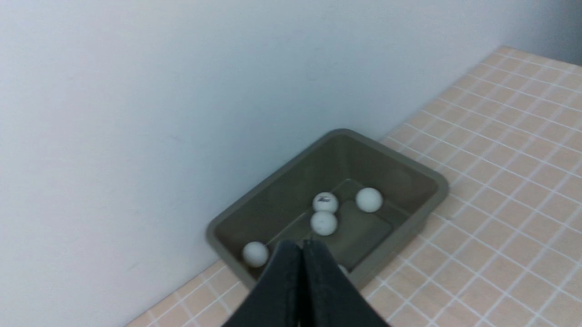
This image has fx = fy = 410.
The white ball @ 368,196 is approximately 1.6 in in width.
